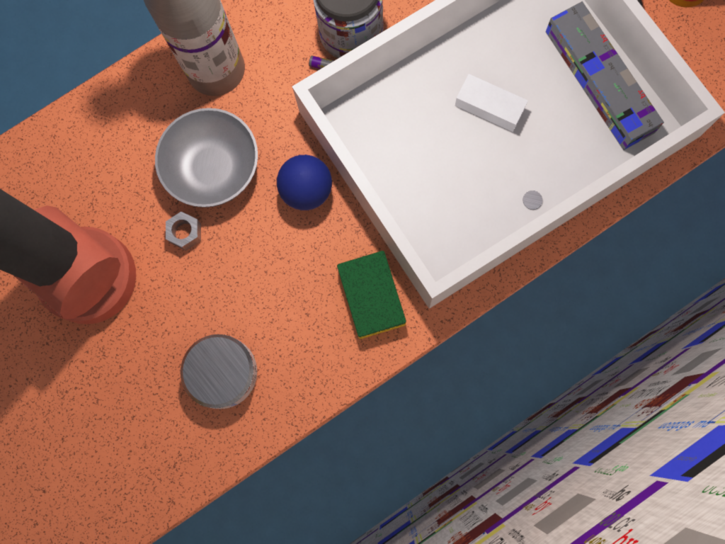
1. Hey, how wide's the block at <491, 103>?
Close to 4.0 centimeters.
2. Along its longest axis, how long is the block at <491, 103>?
It's about 8.0 centimeters long.
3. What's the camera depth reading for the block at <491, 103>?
About 98.3 centimeters from the camera.
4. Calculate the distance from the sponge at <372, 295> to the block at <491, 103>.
Estimated: 27.8 centimeters.
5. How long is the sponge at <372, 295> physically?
Roughly 9.3 centimeters.
